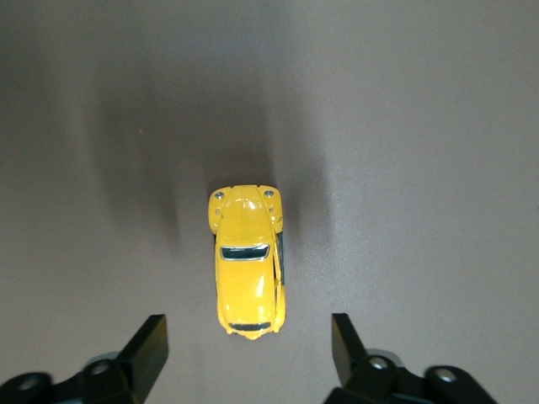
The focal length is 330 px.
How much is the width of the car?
3.9 cm

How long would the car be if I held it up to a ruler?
9.3 cm

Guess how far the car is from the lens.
18.3 cm

